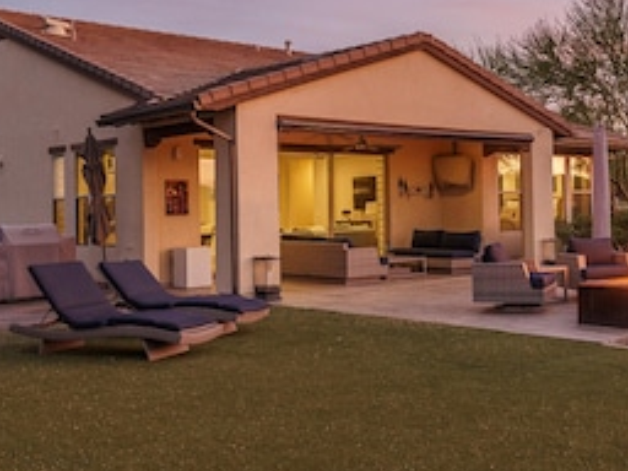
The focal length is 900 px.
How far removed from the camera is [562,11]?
25.3 meters

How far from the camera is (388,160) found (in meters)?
19.8

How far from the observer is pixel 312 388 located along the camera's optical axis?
7.32 metres

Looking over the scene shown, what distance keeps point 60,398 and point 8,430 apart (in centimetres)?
97

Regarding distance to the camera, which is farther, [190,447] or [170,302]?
[170,302]

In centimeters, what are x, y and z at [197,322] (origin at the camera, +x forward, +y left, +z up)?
(911, 109, -83)

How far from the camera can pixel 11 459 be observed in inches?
226

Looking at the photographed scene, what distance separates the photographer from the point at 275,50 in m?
23.0

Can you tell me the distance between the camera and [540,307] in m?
11.7

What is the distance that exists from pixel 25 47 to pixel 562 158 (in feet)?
42.8

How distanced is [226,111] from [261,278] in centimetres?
252

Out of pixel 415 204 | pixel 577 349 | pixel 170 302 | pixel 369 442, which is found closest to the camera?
pixel 369 442

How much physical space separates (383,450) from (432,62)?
38.4ft

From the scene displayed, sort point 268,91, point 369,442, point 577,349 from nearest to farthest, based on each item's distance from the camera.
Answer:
point 369,442
point 577,349
point 268,91

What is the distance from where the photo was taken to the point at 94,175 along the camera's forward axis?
15.3 metres

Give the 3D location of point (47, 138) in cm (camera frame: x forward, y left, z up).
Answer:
(1771, 482, 182)

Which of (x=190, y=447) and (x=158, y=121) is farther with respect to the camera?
(x=158, y=121)

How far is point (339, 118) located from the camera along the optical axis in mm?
14740

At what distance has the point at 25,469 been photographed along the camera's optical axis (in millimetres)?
5510

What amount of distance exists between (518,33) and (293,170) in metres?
9.13

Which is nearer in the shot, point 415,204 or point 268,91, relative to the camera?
point 268,91

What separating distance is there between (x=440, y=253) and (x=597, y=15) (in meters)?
11.0

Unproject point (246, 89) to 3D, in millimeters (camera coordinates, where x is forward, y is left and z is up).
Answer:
(13256, 935, 2115)
